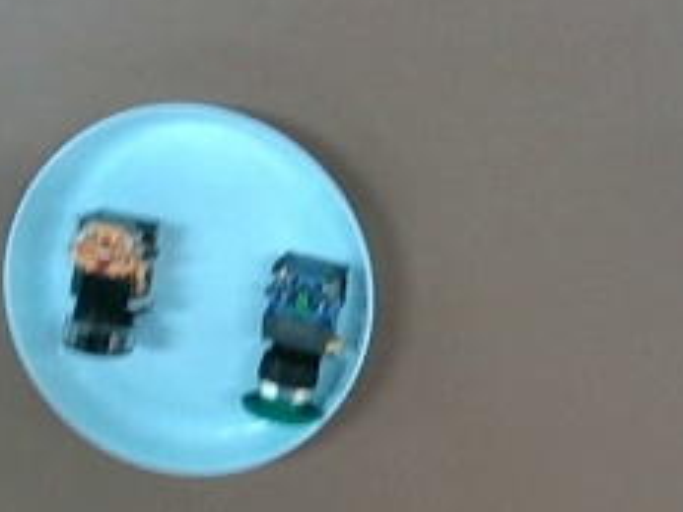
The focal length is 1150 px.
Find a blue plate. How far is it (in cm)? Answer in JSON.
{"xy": [235, 193], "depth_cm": 56.6}
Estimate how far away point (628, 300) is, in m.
0.558
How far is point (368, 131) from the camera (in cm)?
55.8
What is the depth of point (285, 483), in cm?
58.8
